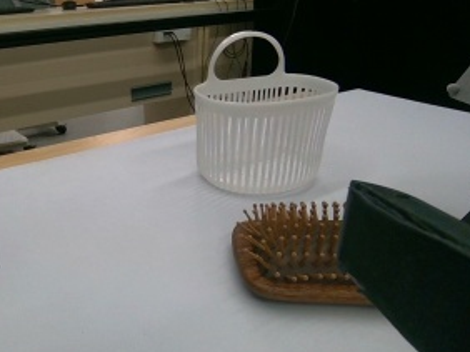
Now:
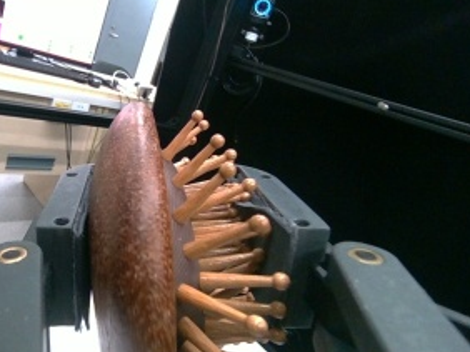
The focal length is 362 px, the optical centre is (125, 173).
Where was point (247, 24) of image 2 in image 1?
out of view
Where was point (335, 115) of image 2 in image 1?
out of view
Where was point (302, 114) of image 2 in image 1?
out of view
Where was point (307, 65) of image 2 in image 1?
out of view
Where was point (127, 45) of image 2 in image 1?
out of view
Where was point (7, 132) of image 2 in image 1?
[125, 66]
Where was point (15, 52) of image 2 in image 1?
out of view
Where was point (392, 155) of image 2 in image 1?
out of view
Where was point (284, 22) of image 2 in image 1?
out of view
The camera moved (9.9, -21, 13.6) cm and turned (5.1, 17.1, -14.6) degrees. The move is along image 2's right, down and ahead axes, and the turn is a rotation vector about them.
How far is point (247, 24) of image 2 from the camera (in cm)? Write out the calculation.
Match in image 1: out of view, so can't triangulate
Estimated depth: about 134.8 cm
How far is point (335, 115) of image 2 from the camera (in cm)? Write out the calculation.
Match in image 1: out of view, so can't triangulate
Estimated depth: about 116.0 cm
